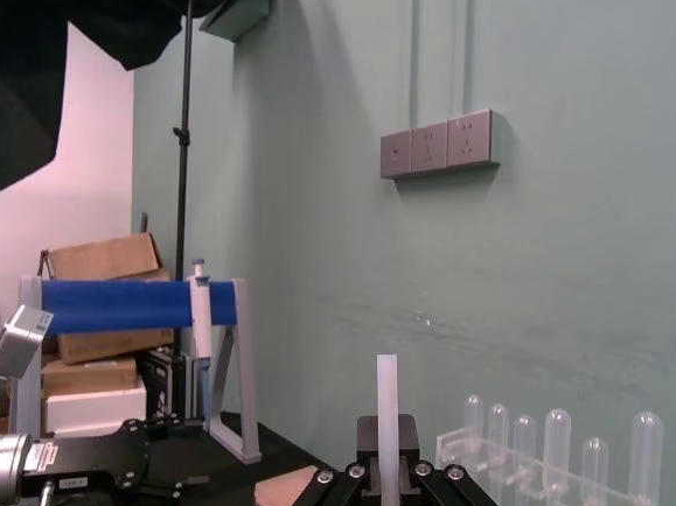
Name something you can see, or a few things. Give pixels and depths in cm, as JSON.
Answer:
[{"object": "pale pink wall", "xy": [96, 154], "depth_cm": 246.3}]

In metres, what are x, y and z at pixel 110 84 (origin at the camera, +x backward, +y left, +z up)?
(-2.496, 1.204, 0.893)

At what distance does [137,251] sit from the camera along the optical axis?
1.798 m

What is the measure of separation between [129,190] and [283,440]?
2185 millimetres

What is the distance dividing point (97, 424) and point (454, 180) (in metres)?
1.484

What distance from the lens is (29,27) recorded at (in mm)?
1166

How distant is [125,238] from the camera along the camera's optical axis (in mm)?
1792

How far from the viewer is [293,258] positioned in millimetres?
1277

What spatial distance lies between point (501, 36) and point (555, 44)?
0.106 metres

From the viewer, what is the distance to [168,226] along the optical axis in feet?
6.979

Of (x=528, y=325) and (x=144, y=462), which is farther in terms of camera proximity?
(x=528, y=325)

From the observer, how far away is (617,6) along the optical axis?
2.089 ft

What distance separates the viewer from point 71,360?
1738mm

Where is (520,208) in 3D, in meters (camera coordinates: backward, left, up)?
(-0.744, -0.299, 0.074)

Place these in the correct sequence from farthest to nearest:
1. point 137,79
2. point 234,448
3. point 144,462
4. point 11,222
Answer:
point 137,79, point 11,222, point 234,448, point 144,462

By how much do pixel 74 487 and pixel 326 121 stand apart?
96.3cm

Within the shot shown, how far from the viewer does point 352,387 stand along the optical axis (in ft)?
3.494

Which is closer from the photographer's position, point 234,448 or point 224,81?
point 234,448
